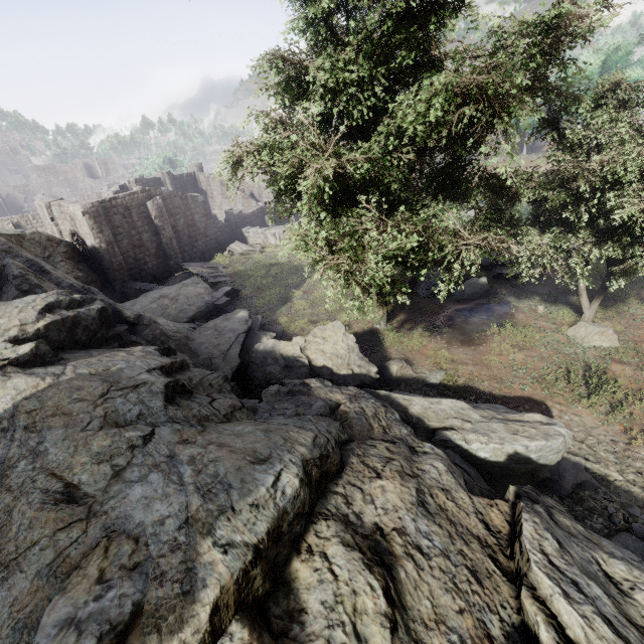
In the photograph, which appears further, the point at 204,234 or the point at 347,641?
the point at 204,234

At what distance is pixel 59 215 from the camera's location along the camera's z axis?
24.0 metres

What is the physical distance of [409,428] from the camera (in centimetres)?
674

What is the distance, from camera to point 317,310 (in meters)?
19.1

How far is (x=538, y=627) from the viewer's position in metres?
3.35

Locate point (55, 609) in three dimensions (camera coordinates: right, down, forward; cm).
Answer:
(-216, 233, 261)

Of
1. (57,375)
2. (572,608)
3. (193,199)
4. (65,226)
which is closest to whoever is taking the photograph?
(572,608)

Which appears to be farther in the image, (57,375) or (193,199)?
(193,199)

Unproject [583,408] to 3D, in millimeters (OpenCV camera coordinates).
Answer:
(8306, 2737, 10242)

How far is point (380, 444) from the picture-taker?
19.4ft

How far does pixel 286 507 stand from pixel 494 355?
1197 centimetres

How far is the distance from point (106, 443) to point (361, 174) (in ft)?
28.1

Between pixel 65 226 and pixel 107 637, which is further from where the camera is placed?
pixel 65 226

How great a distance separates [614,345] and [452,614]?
13492 millimetres

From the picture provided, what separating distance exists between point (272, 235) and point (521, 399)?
27.7 metres

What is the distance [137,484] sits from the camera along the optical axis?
3814 mm

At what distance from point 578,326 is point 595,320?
4.97 ft

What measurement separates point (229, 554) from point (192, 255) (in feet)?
103

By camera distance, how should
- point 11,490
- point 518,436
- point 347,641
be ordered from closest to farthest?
point 347,641 → point 11,490 → point 518,436

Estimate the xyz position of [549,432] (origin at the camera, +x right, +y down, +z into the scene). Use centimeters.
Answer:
(507, 245, 716)

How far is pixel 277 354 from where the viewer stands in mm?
12602

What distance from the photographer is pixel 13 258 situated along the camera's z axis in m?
13.4

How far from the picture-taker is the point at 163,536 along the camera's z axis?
10.7 feet
